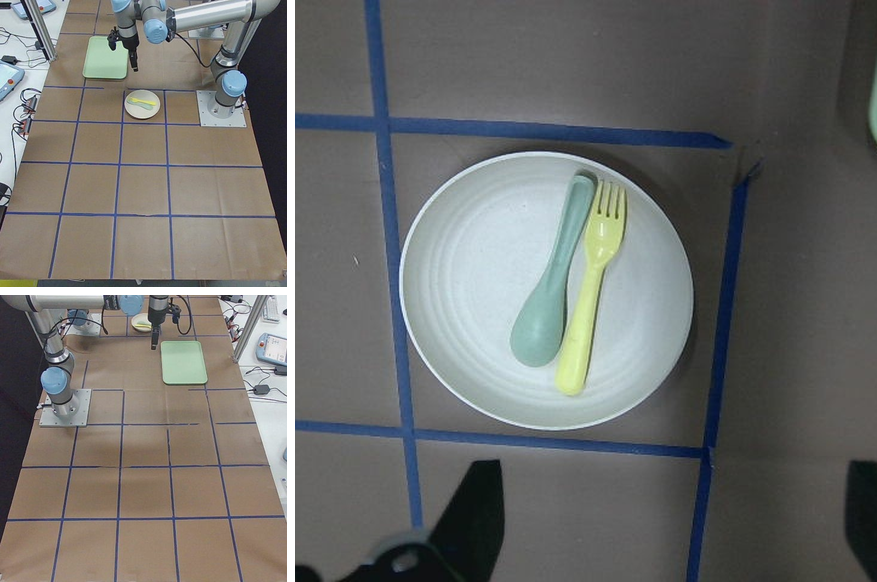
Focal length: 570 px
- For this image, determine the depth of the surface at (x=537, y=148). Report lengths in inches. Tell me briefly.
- I'd estimate 15.2 in.
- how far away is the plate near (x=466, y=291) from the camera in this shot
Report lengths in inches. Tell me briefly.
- Roughly 16.8 in from the viewpoint.
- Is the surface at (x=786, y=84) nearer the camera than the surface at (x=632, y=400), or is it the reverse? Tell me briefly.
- The surface at (x=786, y=84) is nearer.
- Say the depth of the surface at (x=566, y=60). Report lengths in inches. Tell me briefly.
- About 14.3 in from the camera.
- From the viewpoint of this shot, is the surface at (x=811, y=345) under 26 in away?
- Yes.
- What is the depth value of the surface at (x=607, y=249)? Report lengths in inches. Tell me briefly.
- 15.3 in or so.
